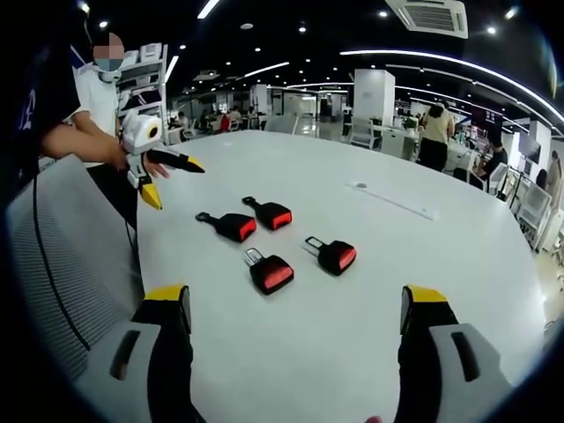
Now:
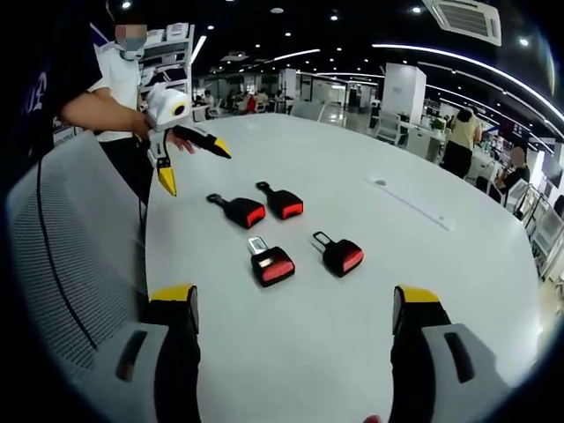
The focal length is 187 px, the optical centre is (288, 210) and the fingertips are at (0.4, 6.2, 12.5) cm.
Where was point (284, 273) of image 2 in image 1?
[284, 279]
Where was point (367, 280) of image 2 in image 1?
[364, 276]
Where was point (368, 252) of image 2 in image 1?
[359, 249]
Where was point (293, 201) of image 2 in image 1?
[282, 211]
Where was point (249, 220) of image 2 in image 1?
[242, 233]
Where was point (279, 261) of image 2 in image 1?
[278, 268]
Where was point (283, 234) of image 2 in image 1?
[275, 243]
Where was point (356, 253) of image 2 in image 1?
[349, 251]
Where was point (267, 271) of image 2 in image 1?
[268, 278]
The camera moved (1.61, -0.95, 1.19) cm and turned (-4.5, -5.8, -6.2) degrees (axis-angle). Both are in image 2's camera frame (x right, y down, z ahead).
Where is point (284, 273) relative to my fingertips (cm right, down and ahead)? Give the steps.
Same point in image 1: (284, 279)
Lens distortion: small
Without the rotation = (284, 279) rotated by (4.5, 5.8, 6.2) degrees = (296, 263)
Disparity in x = 296 - 284 = 12 px
Pixels from centre = 296 - 288 = 8 px
Depth = (focal length * move right - pixels from centre * move ahead) / disparity = (187 * 1.61 - 8 * 1.19) / 12 = (301.07 - 9.52) / 12 = 291.55 / 12 = 24.3 cm
Right of the camera ≈ -0.6 cm
Down from the camera ≈ 8.5 cm
Offset = (right, down, depth) - fingertips = (-0.6, 8.5, 24.3) - (0.4, 6.2, 12.5) = (-1.0, 2.3, 11.8) cm
Would closing now pinch that exact spot? no
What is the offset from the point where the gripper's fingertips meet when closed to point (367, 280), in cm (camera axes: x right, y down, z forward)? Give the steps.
Same point in image 1: (364, 276)
Lens distortion: too large to triangulate
Depth ≈ 24.9 cm
Right of the camera ≈ 11.9 cm
Down from the camera ≈ 10.5 cm
Offset = (right, down, depth) - fingertips = (11.9, 10.5, 24.9) - (0.4, 6.2, 12.5) = (11.5, 4.3, 12.4) cm
Would closing now pinch that exact spot? no
